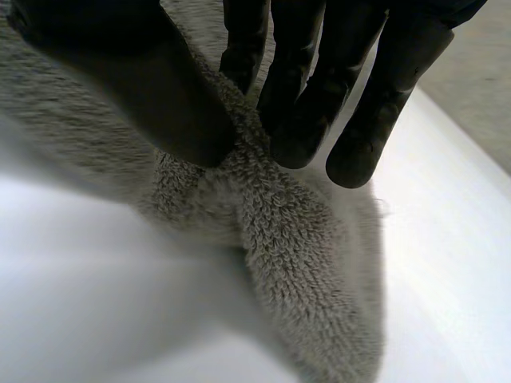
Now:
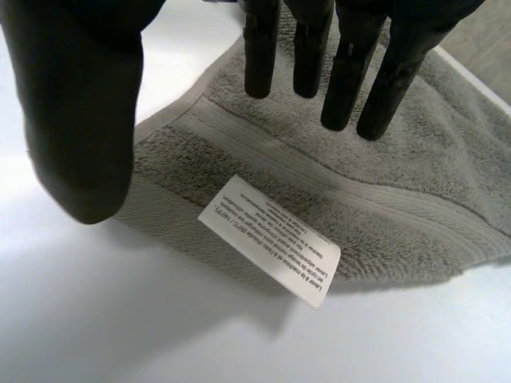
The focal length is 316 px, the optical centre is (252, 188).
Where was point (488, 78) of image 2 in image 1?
out of view
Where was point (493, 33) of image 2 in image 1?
out of view
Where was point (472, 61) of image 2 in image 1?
out of view
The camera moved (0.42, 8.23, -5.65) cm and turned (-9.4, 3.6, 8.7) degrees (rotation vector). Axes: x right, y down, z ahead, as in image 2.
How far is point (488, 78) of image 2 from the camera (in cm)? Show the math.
Same point in image 1: out of view, so can't triangulate
Depth by eye: about 63.6 cm
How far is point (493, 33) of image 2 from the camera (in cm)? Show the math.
Same point in image 1: out of view, so can't triangulate
Depth by eye: about 61.8 cm
